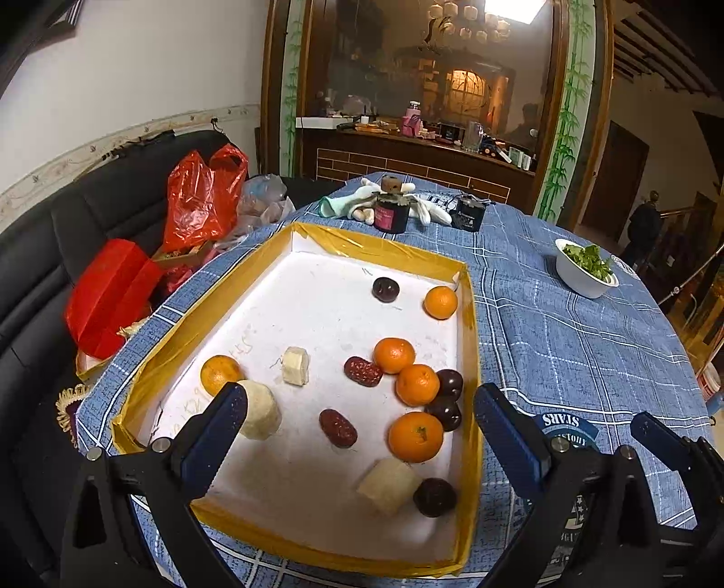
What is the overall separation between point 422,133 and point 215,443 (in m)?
1.42

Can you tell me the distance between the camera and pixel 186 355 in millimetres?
193

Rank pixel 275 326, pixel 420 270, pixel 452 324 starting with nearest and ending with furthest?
pixel 275 326 → pixel 452 324 → pixel 420 270

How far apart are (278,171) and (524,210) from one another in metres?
1.42

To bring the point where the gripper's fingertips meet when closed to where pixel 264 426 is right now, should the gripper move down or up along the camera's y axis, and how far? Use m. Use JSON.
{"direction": "down", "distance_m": 0.043}

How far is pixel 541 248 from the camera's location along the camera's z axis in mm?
482

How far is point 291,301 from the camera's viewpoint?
0.923 feet

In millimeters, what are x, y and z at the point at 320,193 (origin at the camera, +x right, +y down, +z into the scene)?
(-180, -499, 1171)

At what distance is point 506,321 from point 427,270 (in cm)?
11.5

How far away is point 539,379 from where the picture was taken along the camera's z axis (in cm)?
23.7

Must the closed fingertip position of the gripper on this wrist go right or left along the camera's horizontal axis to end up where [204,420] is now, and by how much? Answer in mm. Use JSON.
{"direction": "left", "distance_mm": 51}

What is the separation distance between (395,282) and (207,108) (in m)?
1.55

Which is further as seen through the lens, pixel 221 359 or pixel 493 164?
pixel 493 164

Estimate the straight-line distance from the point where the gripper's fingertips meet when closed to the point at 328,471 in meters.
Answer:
0.08

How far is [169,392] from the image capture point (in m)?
0.17

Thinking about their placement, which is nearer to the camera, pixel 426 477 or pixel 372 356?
pixel 426 477

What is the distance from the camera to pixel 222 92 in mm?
1083

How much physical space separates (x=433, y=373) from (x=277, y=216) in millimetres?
929

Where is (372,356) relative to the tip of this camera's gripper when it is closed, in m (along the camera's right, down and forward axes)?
(0.010, 0.007, 0.093)

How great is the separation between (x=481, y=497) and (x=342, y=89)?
1670 millimetres

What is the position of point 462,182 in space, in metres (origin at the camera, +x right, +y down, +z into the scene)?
(0.459, -0.551, 1.117)

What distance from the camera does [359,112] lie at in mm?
1183

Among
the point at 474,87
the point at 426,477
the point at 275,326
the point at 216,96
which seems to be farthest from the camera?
the point at 216,96

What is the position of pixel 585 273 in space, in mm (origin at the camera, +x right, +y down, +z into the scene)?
(359, -50, 335)

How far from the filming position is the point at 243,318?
252 mm

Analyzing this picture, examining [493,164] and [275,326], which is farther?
[493,164]

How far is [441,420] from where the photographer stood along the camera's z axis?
180 millimetres
